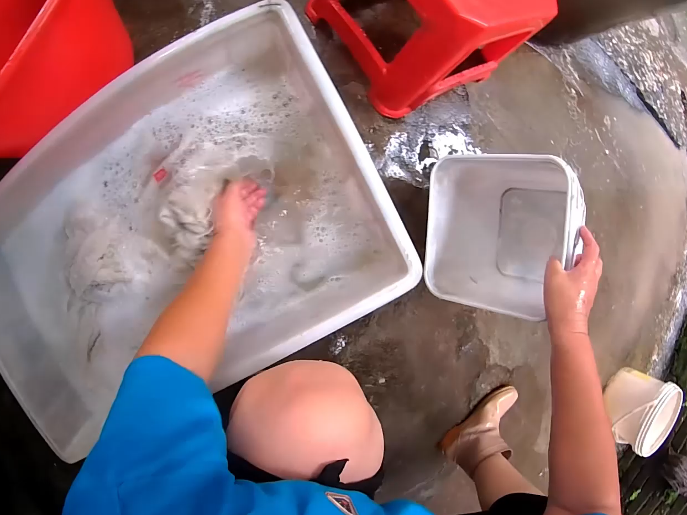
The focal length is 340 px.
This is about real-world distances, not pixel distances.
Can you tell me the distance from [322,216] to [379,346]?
282 millimetres

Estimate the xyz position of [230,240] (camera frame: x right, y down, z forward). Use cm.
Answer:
(-15.3, -2.5, 44.6)

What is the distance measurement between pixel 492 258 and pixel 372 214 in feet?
1.046

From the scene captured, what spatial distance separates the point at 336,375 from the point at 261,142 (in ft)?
1.156

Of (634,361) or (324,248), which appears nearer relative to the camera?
(324,248)

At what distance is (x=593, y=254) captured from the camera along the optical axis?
13.25 inches

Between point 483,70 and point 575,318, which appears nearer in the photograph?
point 575,318

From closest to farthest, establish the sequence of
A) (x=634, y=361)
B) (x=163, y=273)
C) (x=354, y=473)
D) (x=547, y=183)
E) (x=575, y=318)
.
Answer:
(x=354, y=473)
(x=575, y=318)
(x=163, y=273)
(x=547, y=183)
(x=634, y=361)

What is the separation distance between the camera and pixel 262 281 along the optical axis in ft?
1.723

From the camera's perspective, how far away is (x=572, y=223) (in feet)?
1.165

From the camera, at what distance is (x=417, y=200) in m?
0.618

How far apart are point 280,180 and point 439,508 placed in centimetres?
101.4

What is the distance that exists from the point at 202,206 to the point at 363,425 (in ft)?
1.221

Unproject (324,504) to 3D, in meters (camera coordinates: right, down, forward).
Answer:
(-0.014, 0.181, 0.202)

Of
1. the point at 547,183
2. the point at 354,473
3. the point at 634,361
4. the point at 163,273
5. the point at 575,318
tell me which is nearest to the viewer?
the point at 354,473

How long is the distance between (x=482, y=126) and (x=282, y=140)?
1.362 feet

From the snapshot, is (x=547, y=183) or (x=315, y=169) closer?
(x=315, y=169)

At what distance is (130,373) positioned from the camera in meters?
0.273

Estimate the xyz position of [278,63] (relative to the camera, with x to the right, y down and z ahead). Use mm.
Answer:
(-102, -307, 468)

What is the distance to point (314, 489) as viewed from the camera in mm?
217

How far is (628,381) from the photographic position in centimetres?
79.7

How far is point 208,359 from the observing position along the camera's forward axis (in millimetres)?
357

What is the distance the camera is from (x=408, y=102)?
0.543 m
